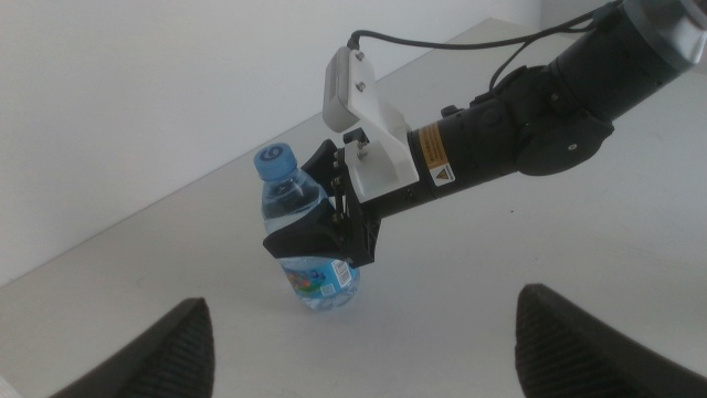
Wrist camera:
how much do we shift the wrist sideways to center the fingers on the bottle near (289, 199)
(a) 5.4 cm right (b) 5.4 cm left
b
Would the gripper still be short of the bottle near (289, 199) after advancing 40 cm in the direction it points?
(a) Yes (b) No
b
